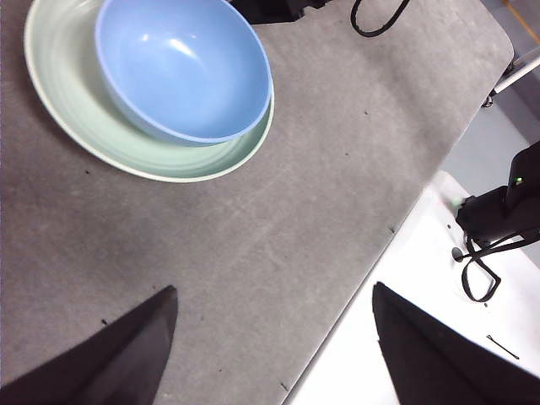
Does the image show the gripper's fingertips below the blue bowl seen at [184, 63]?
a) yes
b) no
a
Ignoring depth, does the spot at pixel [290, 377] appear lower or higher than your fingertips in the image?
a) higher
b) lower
b
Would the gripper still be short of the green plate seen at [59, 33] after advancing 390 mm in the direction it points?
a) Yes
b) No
b
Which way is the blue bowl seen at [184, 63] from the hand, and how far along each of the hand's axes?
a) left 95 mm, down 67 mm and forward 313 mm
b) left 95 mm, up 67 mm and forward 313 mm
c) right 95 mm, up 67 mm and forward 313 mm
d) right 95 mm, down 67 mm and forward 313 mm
b
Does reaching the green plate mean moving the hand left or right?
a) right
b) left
b
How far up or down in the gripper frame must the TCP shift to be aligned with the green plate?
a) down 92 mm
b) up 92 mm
b
